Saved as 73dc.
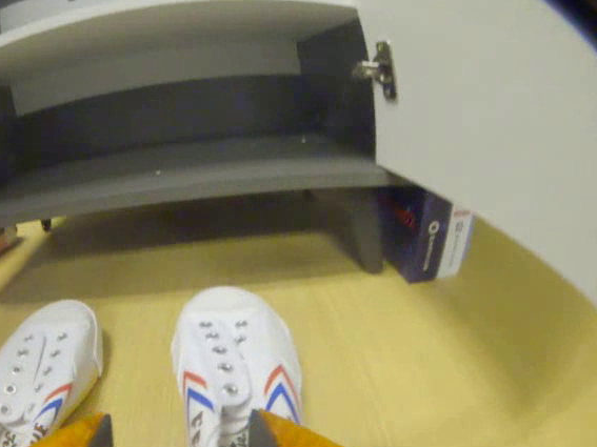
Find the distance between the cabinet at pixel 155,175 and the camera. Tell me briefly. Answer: 30.4 cm.
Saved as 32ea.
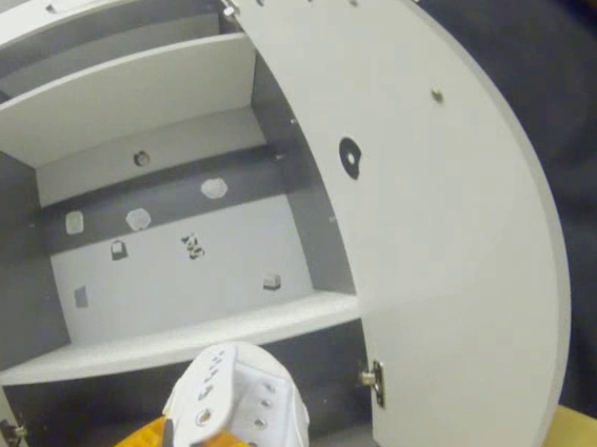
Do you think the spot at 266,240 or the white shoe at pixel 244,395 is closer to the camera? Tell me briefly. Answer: The white shoe at pixel 244,395 is closer to the camera.
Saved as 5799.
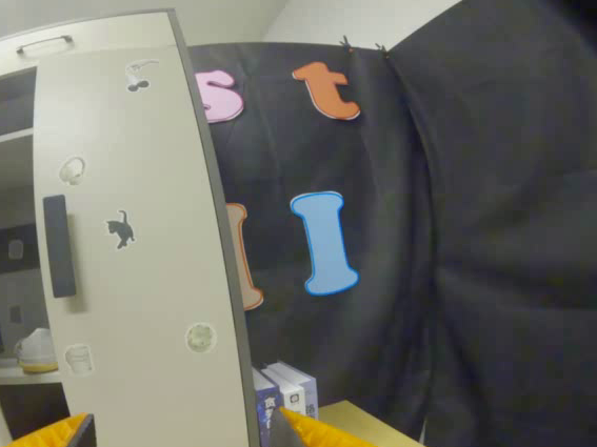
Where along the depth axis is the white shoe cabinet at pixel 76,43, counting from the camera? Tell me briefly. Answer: The depth is 48.4 cm.
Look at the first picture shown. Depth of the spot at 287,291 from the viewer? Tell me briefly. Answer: It's roughly 34.4 cm from the lens.
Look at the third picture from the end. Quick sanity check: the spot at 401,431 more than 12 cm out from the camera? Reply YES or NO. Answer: YES
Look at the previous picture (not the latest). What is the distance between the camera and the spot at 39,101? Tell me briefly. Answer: Depth: 38.8 cm.
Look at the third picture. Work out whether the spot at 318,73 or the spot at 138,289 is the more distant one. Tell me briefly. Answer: The spot at 318,73, I'd say.
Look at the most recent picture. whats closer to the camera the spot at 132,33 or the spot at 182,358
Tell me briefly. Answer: the spot at 182,358
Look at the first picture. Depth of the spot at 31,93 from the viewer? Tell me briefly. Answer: That's 39.6 cm.
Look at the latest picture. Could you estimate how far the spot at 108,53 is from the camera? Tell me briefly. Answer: Approximately 46.2 cm.
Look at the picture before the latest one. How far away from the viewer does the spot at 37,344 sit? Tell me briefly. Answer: About 39.2 cm from the camera.
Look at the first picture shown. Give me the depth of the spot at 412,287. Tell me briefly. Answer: Close to 36.5 cm.
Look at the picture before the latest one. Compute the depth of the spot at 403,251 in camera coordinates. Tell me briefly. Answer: The spot at 403,251 sits about 26.7 cm away.
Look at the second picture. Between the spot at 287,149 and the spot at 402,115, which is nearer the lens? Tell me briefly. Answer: I'd say the spot at 402,115.
